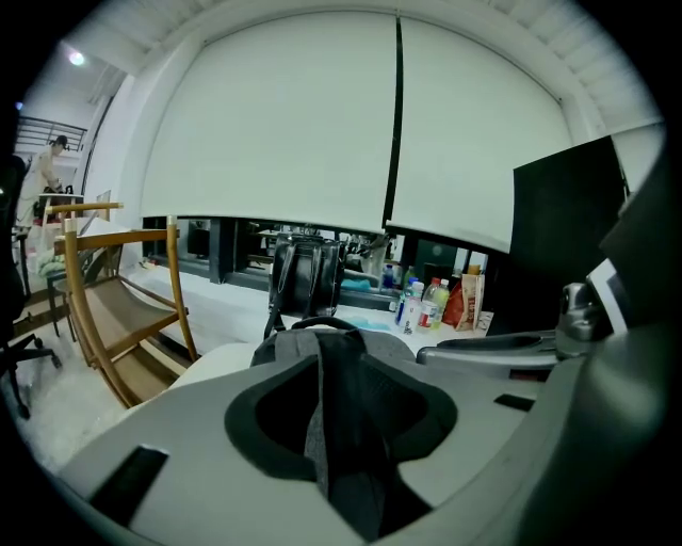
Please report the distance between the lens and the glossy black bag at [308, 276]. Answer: 21.8in
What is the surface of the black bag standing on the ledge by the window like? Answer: It is smooth and shiny, with light reflecting off it.
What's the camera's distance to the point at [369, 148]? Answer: 21.2in
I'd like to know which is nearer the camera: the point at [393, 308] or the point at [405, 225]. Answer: the point at [405, 225]
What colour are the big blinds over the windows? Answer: Pale greenish white
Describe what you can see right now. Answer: A grey and black backpack is close in front of me, with a wooden-framed chair to the left, a shiny black bag and a cluster of bottles on a white ledge behind it, and large pale blinds covering the windows.
